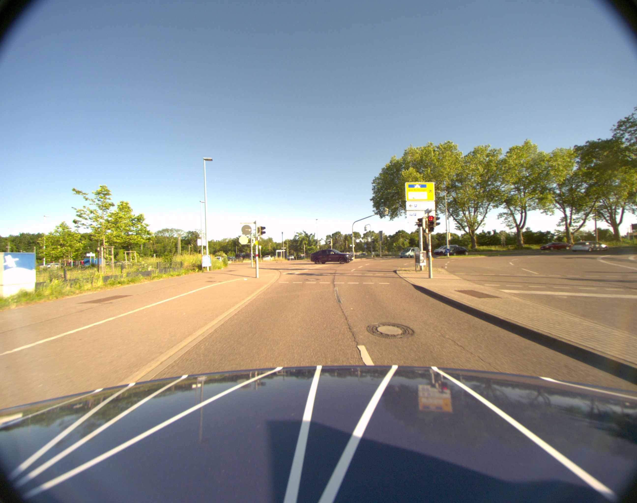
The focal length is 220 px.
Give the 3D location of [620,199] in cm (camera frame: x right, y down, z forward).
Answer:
(6179, -1115, 4600)

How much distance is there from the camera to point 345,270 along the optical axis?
1765 centimetres

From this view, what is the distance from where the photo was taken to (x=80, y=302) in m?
7.16

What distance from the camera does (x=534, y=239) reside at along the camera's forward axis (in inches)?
2271

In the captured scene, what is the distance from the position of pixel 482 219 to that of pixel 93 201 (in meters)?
58.9

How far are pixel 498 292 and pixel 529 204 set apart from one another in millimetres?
53026

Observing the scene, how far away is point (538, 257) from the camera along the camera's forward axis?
24530 mm

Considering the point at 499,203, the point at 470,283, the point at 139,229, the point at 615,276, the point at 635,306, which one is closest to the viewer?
the point at 635,306

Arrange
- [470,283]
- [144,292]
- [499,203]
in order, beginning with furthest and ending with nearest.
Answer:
[499,203] > [470,283] > [144,292]

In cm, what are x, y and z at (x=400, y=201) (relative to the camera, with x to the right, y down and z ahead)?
(1608, -1054, 4465)

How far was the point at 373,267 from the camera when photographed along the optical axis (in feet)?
63.3

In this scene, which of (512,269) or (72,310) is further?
(512,269)

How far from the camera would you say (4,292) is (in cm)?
667

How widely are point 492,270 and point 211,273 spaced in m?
19.3

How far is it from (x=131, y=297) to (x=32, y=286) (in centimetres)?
285

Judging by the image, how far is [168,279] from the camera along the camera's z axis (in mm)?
12544

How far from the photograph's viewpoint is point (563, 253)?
93.9 ft

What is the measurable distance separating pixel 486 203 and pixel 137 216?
2350 inches

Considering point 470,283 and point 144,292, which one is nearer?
point 144,292

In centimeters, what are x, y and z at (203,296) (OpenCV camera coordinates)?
(-427, 157, 822)

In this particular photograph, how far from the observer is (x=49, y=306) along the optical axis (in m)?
6.76

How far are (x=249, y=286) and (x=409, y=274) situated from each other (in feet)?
30.2

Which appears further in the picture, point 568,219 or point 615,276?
point 568,219
